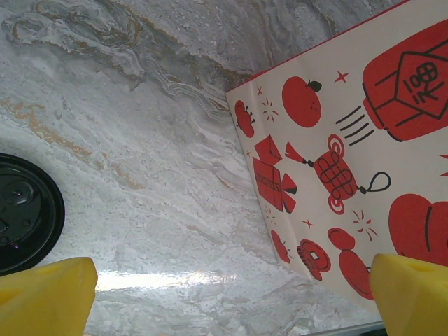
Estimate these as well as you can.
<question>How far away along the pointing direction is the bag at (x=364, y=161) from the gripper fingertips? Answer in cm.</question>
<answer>9.0</answer>
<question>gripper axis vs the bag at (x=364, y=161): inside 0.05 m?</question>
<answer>No</answer>
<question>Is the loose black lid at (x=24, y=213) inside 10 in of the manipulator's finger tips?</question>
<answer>Yes</answer>
